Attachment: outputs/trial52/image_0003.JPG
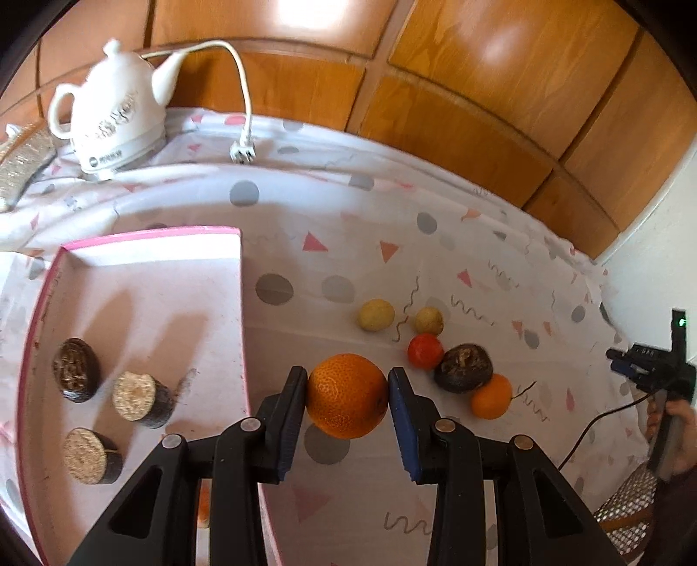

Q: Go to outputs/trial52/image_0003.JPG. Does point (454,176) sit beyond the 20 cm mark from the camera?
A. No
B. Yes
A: B.
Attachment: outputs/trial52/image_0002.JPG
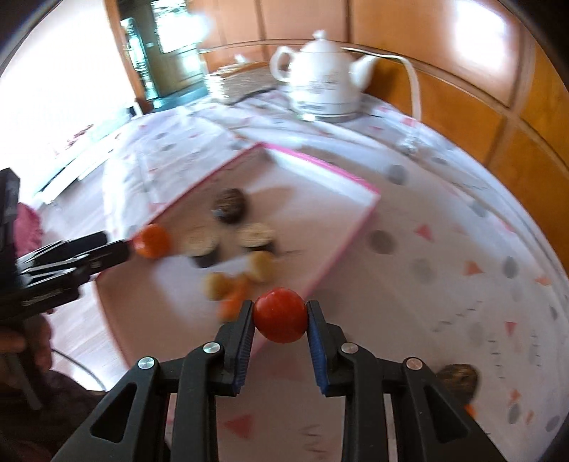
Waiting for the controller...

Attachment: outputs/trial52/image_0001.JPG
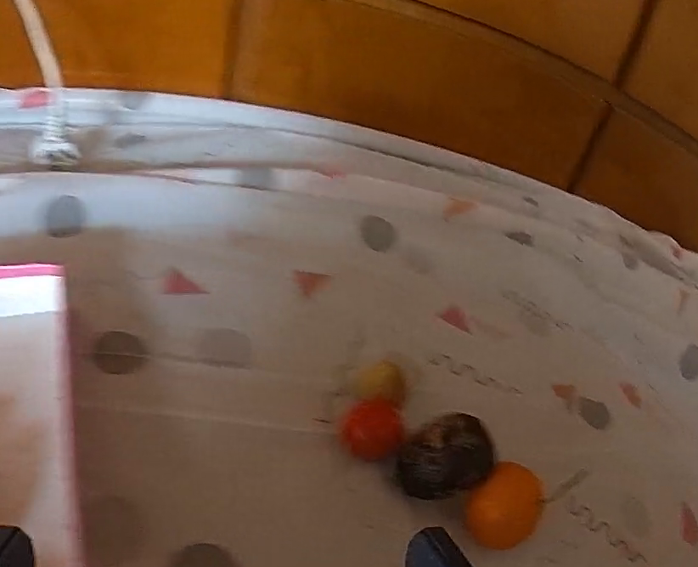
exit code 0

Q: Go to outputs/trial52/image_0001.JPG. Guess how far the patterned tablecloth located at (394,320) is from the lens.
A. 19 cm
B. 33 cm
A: B.
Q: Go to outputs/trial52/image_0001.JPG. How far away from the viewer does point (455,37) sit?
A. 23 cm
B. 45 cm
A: B.
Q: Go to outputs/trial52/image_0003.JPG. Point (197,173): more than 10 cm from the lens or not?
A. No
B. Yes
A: B.
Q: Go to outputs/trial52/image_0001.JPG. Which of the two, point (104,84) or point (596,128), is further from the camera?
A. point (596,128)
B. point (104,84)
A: A.
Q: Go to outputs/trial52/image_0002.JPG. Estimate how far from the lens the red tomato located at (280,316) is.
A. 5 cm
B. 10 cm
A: B.
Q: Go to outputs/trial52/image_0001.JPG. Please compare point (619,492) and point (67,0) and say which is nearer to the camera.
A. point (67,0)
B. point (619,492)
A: B.
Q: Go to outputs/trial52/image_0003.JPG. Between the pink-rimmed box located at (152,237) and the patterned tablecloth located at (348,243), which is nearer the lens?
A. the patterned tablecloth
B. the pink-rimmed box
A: B.
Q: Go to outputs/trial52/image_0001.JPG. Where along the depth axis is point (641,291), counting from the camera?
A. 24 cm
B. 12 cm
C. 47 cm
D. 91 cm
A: C.
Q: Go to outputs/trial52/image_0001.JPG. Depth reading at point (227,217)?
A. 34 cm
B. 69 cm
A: A.
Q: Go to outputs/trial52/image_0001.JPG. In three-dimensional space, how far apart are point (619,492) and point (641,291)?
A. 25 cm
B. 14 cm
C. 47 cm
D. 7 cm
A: A.
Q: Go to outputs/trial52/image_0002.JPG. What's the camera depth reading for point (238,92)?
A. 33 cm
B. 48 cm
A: B.
